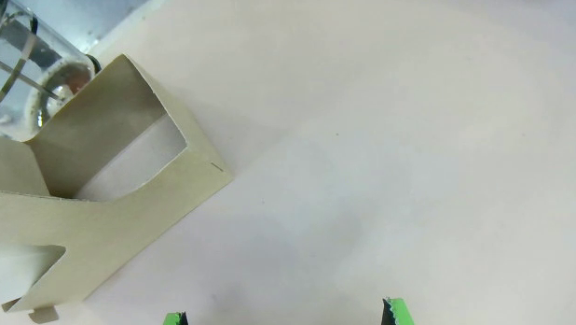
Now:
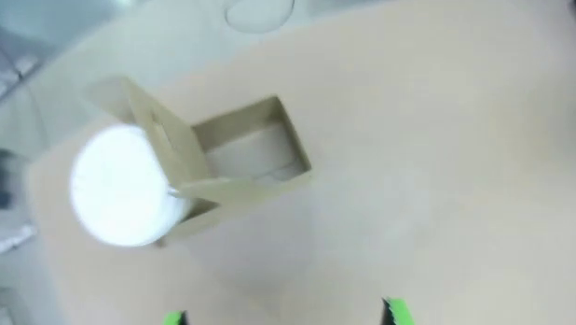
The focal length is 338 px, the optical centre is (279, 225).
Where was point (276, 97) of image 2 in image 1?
[125, 57]
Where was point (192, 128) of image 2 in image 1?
[26, 144]
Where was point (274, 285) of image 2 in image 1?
out of view
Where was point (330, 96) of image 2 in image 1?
[242, 50]
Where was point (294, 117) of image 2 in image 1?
[197, 92]
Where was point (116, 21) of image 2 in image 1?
hidden
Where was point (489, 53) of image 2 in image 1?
out of view
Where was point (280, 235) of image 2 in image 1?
[208, 271]
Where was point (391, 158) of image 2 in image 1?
[354, 109]
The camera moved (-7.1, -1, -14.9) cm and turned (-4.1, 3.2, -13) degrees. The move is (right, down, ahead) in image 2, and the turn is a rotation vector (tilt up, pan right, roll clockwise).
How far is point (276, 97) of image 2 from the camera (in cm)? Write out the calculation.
Match in image 1: (125, 57)
Lens distortion: too large to triangulate
Estimated depth ≈ 30.7 cm
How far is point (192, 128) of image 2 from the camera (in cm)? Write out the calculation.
Match in image 1: (26, 144)
Lens distortion: too large to triangulate
Estimated depth ≈ 30.7 cm
